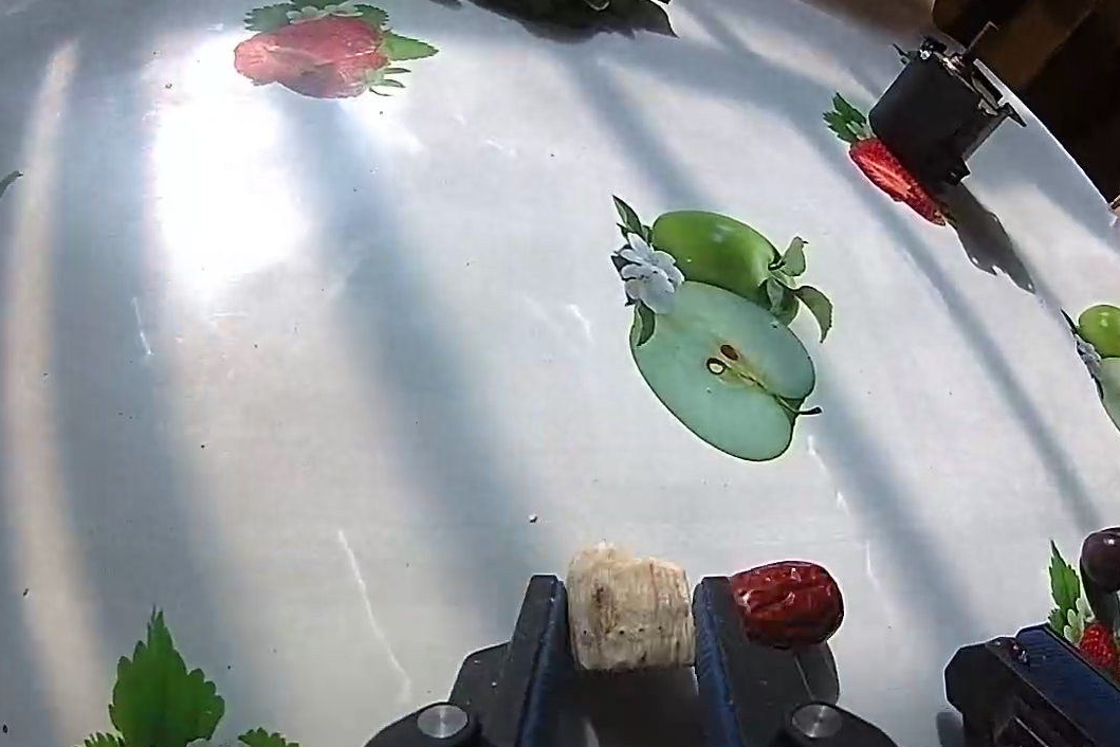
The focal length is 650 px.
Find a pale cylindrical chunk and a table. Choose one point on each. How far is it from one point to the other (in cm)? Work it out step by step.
Pale cylindrical chunk: pixel (628, 608), depth ~ 11.6 cm
Table: pixel (314, 349), depth ~ 13.6 cm
Offset in the image plane ~ 8.8 cm
Depth offset = 13.6 - 11.6 = 2.0 cm
Straight-line distance = sqrt(offset in the image plane**2 + depth offset**2) = sqrt(8.8**2 + 2.0**2) = 9.0 cm
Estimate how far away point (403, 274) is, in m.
0.15
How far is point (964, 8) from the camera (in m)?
1.04
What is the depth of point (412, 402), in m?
0.14
